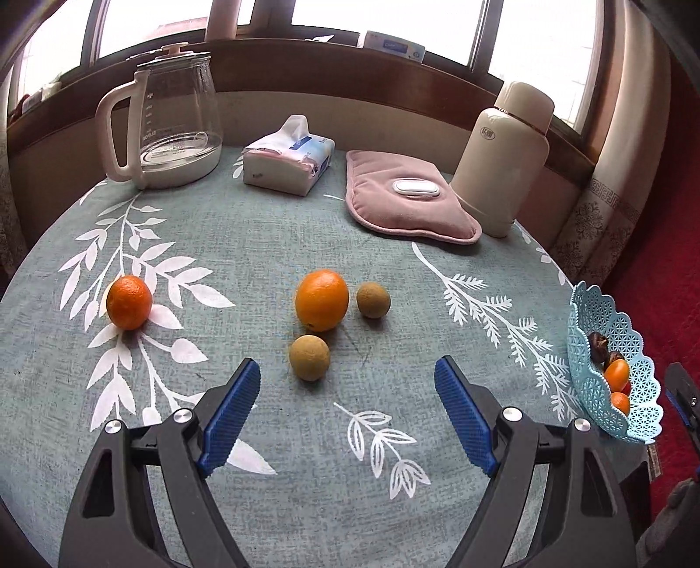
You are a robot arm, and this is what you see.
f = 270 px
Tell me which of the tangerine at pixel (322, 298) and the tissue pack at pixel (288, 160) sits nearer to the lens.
tangerine

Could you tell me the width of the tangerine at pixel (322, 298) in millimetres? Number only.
37

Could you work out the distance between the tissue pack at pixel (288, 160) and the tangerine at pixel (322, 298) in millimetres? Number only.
205

